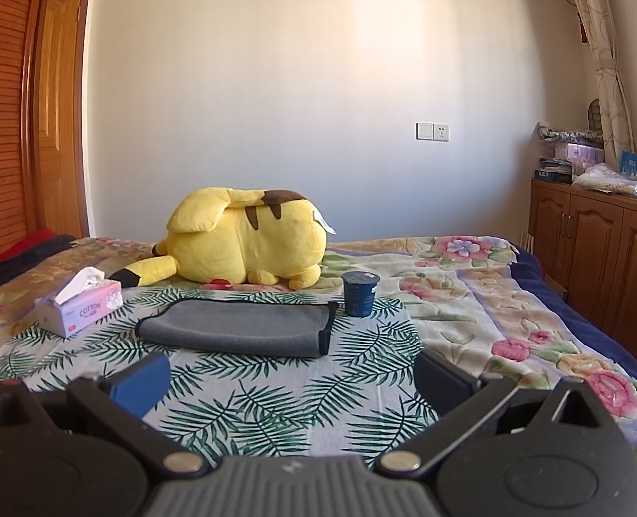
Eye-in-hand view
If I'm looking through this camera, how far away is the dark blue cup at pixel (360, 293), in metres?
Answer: Roughly 0.623 metres from the viewpoint.
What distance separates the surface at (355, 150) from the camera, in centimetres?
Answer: It's about 174.7 centimetres away.
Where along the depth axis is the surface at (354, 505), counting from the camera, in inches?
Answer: It's roughly 1.8 inches from the lens.
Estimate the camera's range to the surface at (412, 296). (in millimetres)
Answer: 777 millimetres or so.
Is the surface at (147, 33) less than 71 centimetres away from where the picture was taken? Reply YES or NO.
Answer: NO
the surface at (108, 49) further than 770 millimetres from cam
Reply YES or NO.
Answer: YES
